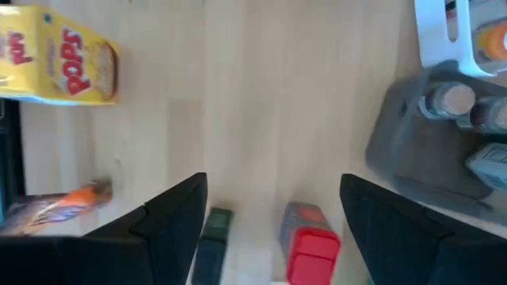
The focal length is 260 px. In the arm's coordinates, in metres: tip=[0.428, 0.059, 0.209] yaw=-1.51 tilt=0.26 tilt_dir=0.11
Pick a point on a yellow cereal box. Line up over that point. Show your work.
Yellow cereal box: pixel (59, 59)
Going straight down, the gripper lands at: (262, 137)
Offset right in the image ≈ -0.180 m
Offset up in the image ≈ 0.077 m
Image right, in the arm's axes = (cos(yaw), sin(yaw)) = (cos(-1.51), sin(-1.51)) = (0.061, -0.998)
Image up, in the arm's axes = (-sin(yaw), cos(yaw)) = (0.998, 0.061)
Move = offset right × image right + offset up × image up = -0.180 × (0.061, -0.998) + 0.077 × (0.998, 0.061) = (0.066, 0.184) m
New position = tip + move = (0.428, 0.059) + (0.066, 0.184) = (0.494, 0.243) m
Distance to move = √(0.066² + 0.184²) = 0.195 m
Lined up to begin with (within 0.02 m)? 0.195 ≥ 0.02, so no
